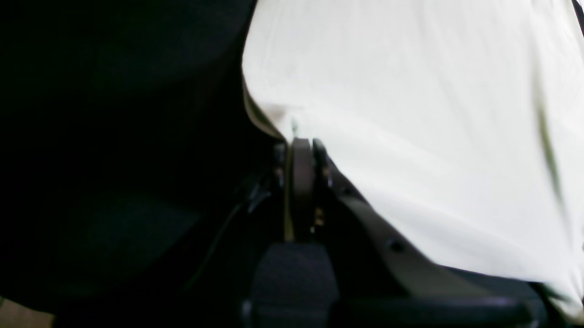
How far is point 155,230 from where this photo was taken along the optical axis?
165 mm

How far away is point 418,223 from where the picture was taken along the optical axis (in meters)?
0.22

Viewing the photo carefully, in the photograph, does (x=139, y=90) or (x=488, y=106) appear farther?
(x=488, y=106)

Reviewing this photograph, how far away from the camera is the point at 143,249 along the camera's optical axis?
0.531 feet

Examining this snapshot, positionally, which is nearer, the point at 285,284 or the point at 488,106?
the point at 285,284

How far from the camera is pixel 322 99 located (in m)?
0.22

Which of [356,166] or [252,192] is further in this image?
[356,166]

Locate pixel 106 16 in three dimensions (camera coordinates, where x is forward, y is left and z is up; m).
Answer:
(0.162, 0.127, 0.100)

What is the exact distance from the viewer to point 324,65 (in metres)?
0.23

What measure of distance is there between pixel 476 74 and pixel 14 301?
1.498 ft

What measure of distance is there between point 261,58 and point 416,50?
176 millimetres

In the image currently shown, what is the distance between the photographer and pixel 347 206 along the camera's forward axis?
0.256ft

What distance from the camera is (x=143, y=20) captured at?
170mm

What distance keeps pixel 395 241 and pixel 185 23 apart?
0.653 ft

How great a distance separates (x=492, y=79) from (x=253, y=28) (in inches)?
11.95

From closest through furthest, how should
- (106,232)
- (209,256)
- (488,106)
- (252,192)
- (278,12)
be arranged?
1. (209,256)
2. (252,192)
3. (106,232)
4. (278,12)
5. (488,106)

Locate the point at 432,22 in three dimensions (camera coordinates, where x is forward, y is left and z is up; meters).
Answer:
(0.283, -0.156, 0.166)

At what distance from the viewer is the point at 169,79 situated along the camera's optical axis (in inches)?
6.83

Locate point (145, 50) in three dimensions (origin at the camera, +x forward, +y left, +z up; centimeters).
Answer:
(16.9, 10.4, 8.0)

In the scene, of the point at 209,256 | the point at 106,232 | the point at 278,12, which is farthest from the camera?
the point at 278,12

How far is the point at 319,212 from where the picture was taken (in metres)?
0.10

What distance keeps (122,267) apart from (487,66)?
427mm

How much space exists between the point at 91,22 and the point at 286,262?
213mm
